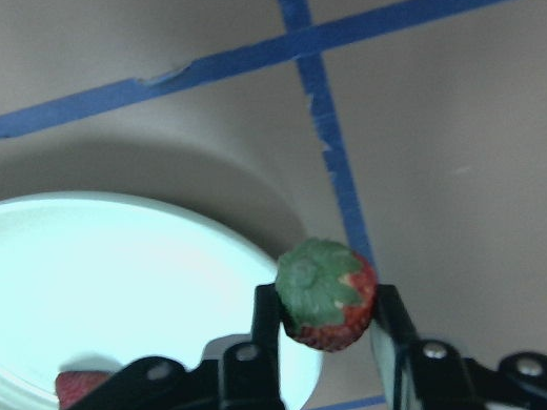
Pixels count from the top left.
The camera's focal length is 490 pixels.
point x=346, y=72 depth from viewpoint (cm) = 17.9
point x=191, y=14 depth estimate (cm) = 16.6
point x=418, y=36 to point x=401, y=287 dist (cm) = 12.9
